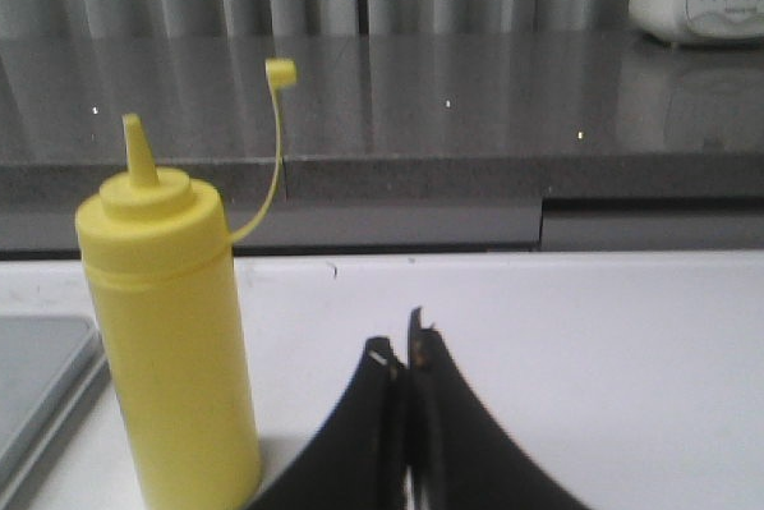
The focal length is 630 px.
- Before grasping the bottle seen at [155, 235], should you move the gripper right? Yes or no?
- no
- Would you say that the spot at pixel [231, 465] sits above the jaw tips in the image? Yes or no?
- No.
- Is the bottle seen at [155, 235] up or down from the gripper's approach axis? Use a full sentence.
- For pointing at the bottle seen at [155, 235], the required vertical shift in gripper coordinates is down.
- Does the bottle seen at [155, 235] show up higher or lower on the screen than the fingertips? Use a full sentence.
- In the shot, the bottle seen at [155, 235] appears higher than the fingertips.
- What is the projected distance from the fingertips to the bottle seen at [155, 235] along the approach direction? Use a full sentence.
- Counting only the direction the gripper points, the bottle seen at [155, 235] is ahead of the jaw tips by 13.9 centimeters.
